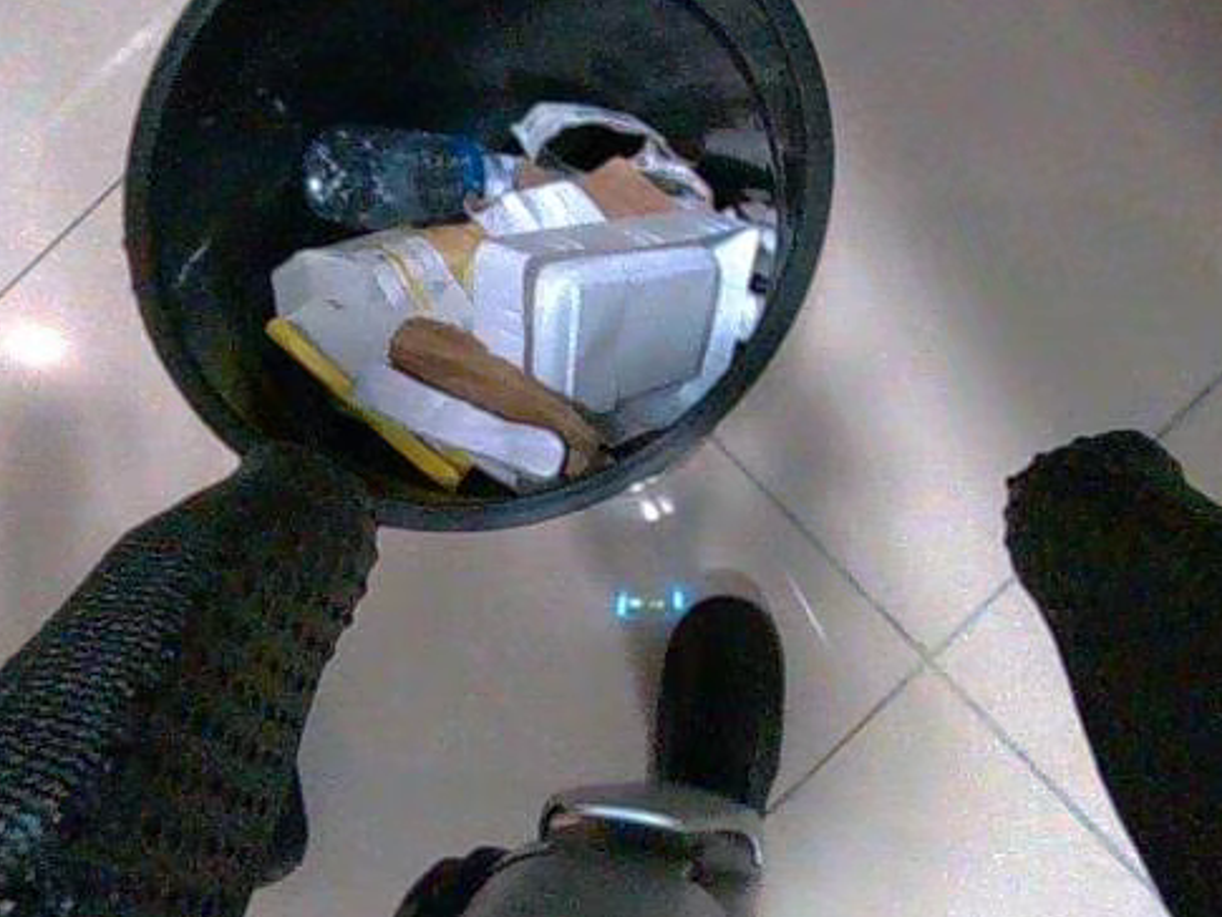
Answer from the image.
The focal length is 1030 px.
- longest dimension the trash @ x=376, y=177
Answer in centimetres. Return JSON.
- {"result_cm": 10.6}
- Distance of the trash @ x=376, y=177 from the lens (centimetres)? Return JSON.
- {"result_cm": 49.2}
